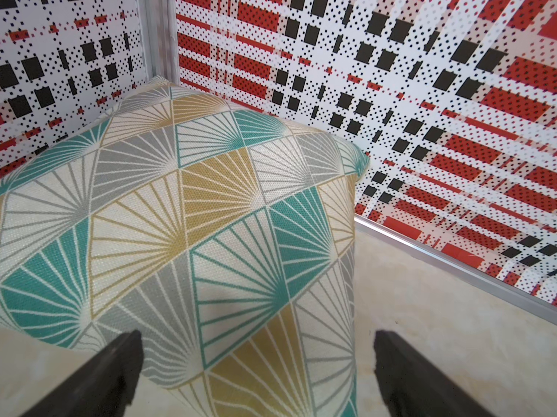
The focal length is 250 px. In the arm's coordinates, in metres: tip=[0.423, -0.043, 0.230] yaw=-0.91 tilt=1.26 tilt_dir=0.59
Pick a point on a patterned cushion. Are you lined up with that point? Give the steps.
Patterned cushion: at (204, 214)
Going straight down, the gripper lands at: (226, 397)
Gap right in the image ≈ -0.031 m
Gap up in the image ≈ 0.102 m
Image right, in the arm's axes = (cos(yaw), sin(yaw)) = (cos(-0.91), sin(-0.91)) = (0.614, -0.790)
Image up, in the arm's axes = (-sin(yaw), cos(yaw)) = (0.790, 0.614)
Move = gap right * image right + gap up * image up = -0.031 * (0.614, -0.790) + 0.102 * (0.790, 0.614) = (0.062, 0.087) m
Target = tip + move = (0.423, -0.043) + (0.062, 0.087) = (0.485, 0.044) m
Distance to move = sqrt(0.062^2 + 0.087^2) = 0.107 m
Lined up (within 0.02 m)? 0.107 >= 0.02, so no
